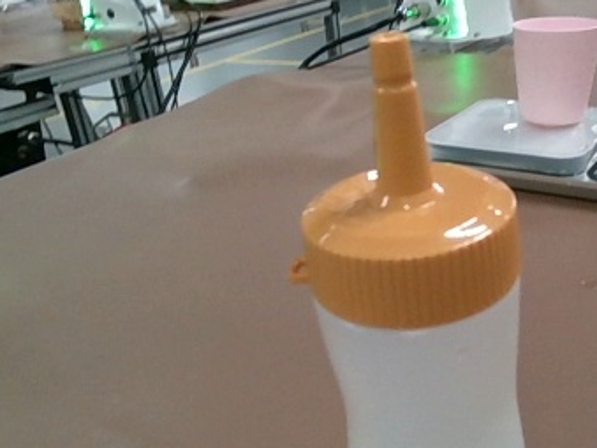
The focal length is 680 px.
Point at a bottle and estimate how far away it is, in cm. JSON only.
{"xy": [425, 413], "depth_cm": 16.2}
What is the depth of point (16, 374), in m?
0.391
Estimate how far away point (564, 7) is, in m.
1.398
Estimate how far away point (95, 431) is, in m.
0.341
